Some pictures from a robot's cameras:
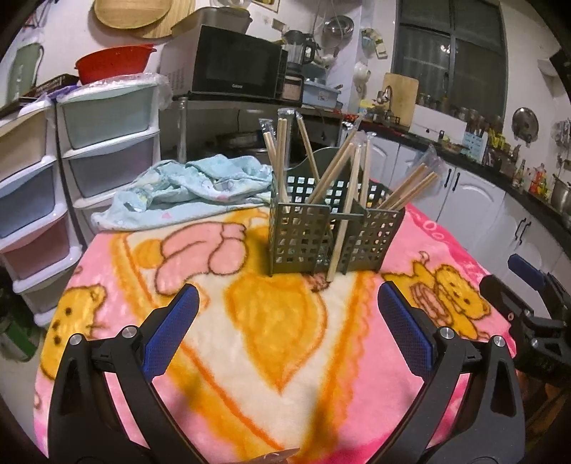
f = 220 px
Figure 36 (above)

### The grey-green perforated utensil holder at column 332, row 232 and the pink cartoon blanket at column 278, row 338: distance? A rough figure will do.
Approximately 146 millimeters

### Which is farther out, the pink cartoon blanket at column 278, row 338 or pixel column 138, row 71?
Pixel column 138, row 71

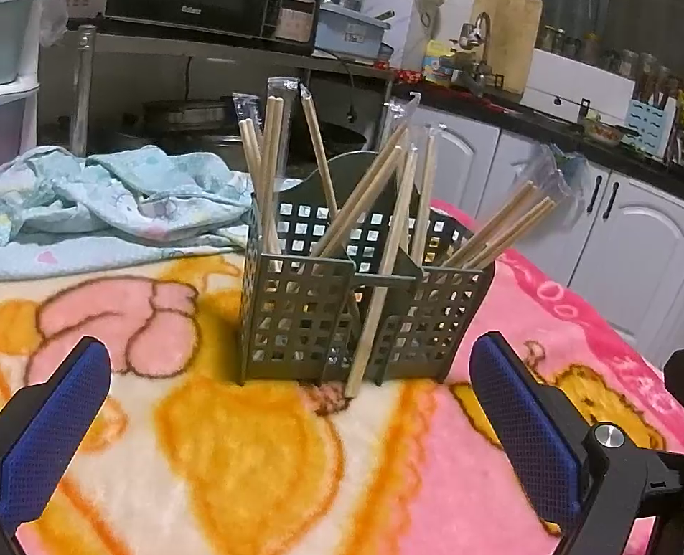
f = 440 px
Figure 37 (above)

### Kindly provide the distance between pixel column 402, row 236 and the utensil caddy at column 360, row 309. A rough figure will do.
Approximately 68 millimeters

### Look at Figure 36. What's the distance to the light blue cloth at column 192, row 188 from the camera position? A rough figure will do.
Approximately 419 millimeters

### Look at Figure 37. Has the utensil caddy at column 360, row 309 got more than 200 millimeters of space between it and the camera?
Yes

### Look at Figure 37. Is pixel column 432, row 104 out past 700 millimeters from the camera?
Yes

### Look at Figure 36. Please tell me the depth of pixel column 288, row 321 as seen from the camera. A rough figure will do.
Approximately 232 millimeters

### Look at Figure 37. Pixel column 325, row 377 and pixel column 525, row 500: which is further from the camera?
Pixel column 325, row 377

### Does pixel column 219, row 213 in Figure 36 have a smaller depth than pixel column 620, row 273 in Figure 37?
Yes

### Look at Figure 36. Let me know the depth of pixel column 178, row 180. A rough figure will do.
Approximately 415 millimeters

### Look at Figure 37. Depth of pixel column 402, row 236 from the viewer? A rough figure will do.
Approximately 342 millimeters

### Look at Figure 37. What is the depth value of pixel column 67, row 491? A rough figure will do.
Approximately 190 millimeters

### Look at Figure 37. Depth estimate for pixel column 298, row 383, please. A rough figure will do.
Approximately 328 millimeters

